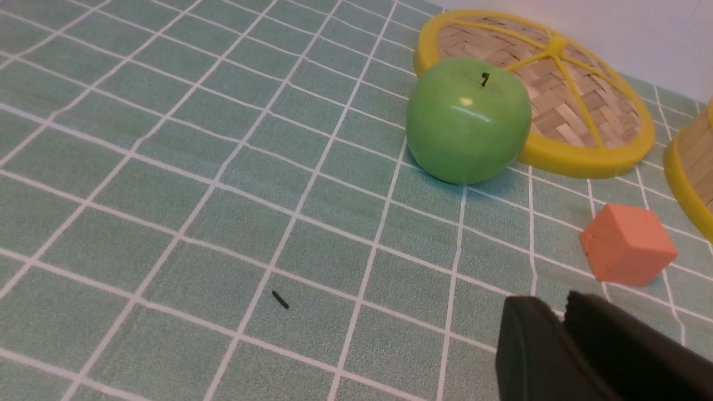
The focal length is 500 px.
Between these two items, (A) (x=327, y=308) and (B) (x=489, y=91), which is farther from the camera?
(B) (x=489, y=91)

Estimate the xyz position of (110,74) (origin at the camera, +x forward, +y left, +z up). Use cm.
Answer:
(31.9, 15.6, 8.4)

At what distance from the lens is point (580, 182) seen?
0.384 m

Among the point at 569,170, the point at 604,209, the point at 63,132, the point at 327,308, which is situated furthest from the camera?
the point at 569,170

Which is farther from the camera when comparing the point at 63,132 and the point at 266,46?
the point at 266,46

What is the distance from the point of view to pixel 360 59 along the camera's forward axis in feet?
1.362

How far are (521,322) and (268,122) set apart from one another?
0.256 metres

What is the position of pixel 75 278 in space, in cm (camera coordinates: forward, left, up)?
(22.0, 12.3, -3.1)

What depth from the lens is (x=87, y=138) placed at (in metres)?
0.277

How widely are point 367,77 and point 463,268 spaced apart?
186 millimetres

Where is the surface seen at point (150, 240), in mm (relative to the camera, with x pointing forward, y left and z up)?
(244, 101, -16)

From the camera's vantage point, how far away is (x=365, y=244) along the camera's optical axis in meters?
0.280

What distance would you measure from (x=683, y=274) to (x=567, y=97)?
157 mm

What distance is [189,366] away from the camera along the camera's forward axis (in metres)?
0.208

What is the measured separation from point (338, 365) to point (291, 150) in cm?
14.4

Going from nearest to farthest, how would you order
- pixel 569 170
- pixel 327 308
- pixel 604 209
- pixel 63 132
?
pixel 327 308, pixel 63 132, pixel 604 209, pixel 569 170

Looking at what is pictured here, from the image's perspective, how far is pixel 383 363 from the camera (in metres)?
0.234

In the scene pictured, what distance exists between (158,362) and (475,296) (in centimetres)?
16.3

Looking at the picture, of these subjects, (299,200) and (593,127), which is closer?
(299,200)

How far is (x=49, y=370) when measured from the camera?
0.633 feet

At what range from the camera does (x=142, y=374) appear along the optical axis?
0.660 ft

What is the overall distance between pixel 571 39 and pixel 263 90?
328 mm

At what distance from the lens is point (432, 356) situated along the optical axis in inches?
9.60
